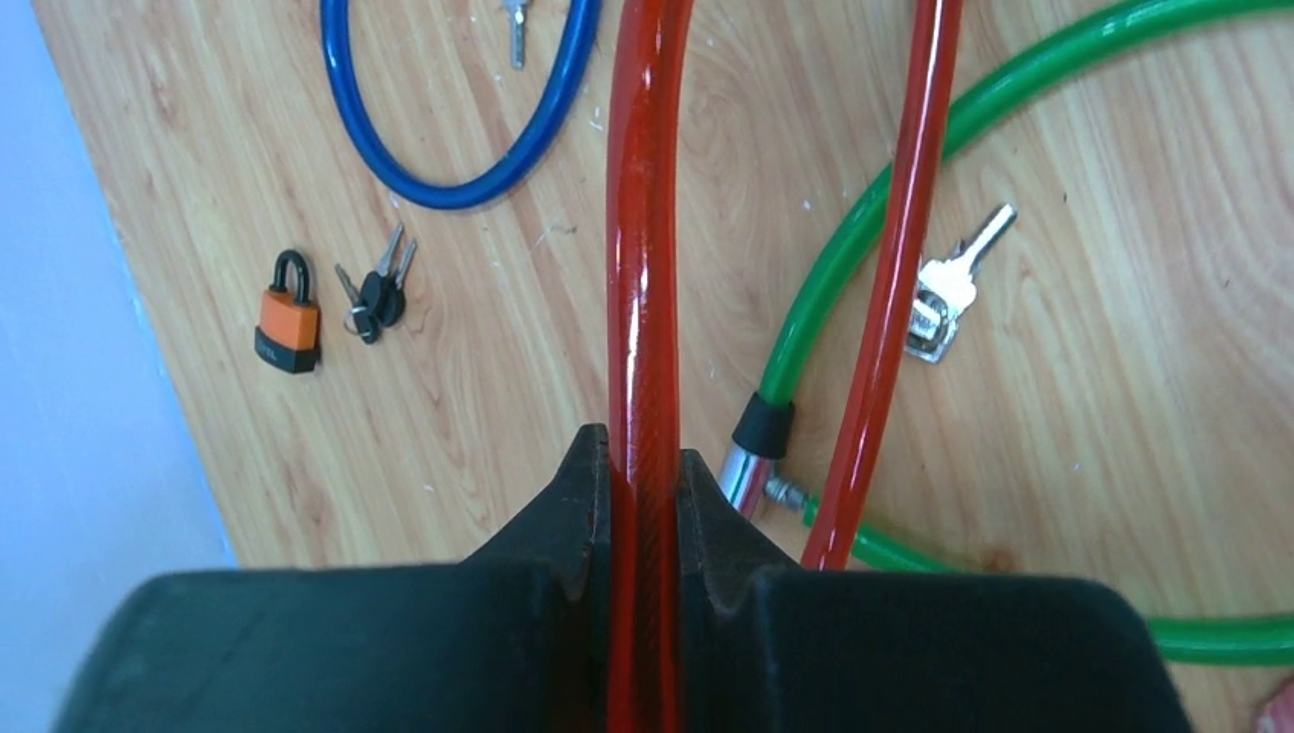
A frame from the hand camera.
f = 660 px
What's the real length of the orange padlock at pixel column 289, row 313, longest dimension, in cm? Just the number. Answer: 7.4
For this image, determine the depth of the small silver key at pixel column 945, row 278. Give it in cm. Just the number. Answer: 21.3
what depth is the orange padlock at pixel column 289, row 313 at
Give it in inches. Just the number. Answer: 15.8
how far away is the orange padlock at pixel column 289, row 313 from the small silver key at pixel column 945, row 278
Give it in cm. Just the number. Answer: 37.1
